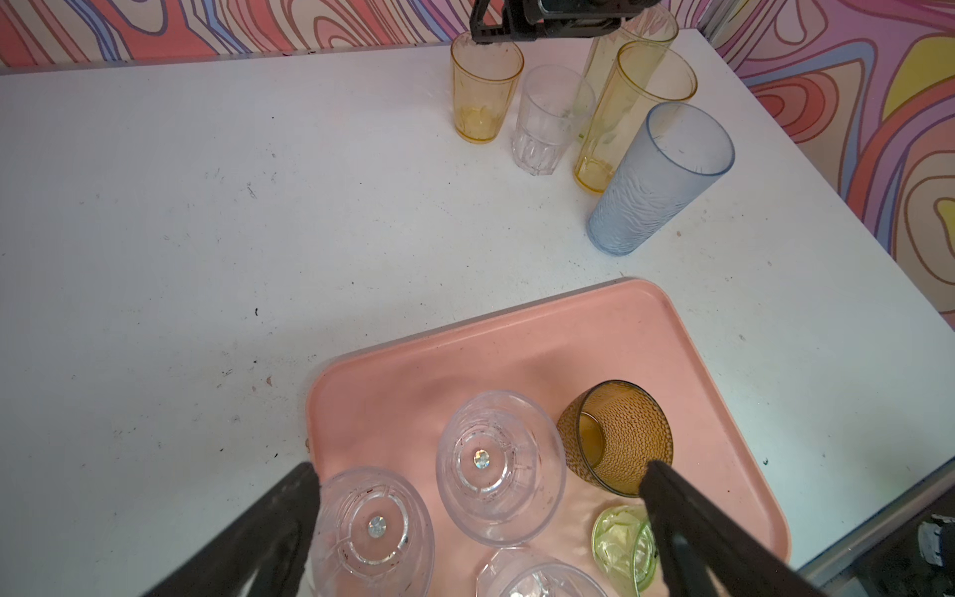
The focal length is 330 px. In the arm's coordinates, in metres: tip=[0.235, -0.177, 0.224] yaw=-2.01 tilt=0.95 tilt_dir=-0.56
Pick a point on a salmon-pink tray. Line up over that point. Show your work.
Salmon-pink tray: pixel (568, 331)
Going straight down, the gripper lands at: (442, 482)
Error right in the picture ≈ 0.133 m
Error up in the picture ≈ 0.129 m
Picture right, in the arm's axes = (cos(yaw), sin(yaw)) = (cos(-2.01), sin(-2.01)) = (-0.425, -0.905)
Picture up, in the arm's axes = (-sin(yaw), cos(yaw)) = (0.905, -0.425)
Move = error right · picture right + error up · picture up = 0.133 · (-0.425, -0.905) + 0.129 · (0.905, -0.425) = (0.060, -0.175) m
New position = tip + move = (0.235, -0.177) + (0.060, -0.175) = (0.295, -0.352) m
Distance to move = √(0.060² + (-0.175)²) = 0.185 m
Already lined up (within 0.02 m)? 0.185 ≥ 0.02, so no
